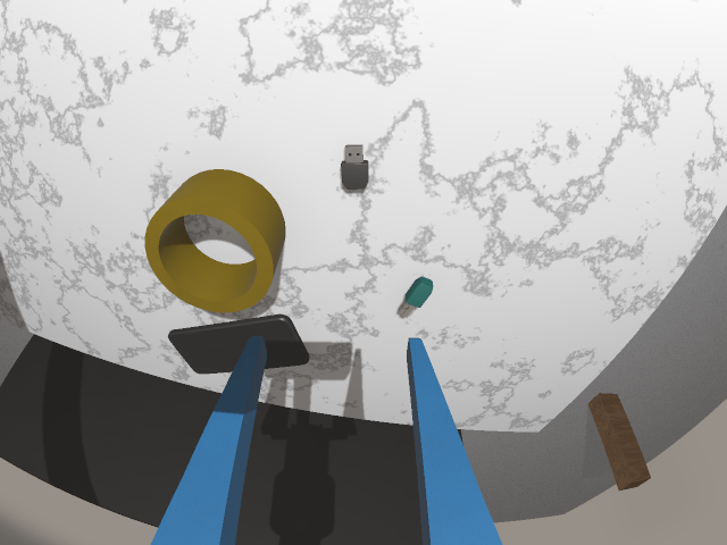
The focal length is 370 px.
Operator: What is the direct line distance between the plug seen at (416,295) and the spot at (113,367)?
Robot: 69.9 centimeters
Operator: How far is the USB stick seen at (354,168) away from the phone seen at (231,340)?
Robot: 21.8 centimeters
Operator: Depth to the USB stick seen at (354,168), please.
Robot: 24.7 centimeters
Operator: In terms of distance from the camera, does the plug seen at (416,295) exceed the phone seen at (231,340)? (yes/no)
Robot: no
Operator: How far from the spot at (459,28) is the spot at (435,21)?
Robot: 1.6 centimeters
